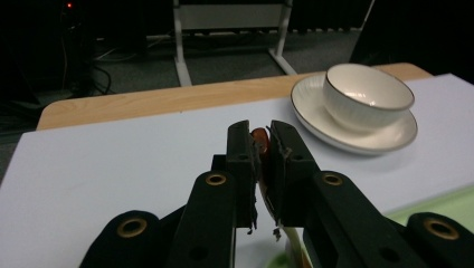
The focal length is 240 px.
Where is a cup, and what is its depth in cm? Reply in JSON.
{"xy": [380, 97], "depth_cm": 35.0}
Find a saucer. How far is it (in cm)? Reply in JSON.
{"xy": [379, 142], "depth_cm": 32.4}
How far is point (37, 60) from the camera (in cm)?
106.1
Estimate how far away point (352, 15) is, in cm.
233.4
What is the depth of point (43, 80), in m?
1.124
